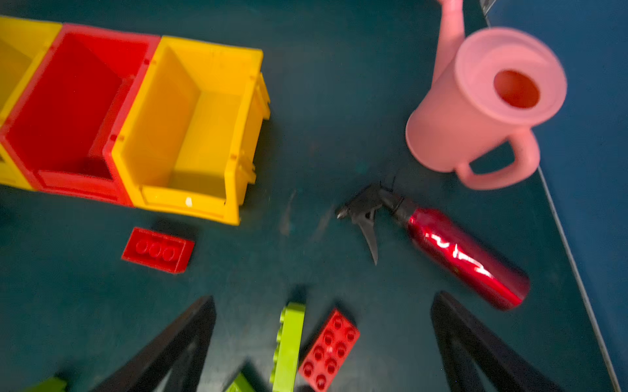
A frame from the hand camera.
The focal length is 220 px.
Q1. If you stood beside the camera facing the same way as the lens, which side is the red bin located at (60,129) on, left or right?
A1. left

Q2. To push the small red lego located at (153,249) off the nearer of the photo's left and right edges, which side of it do I poke, left or right?
A2. right

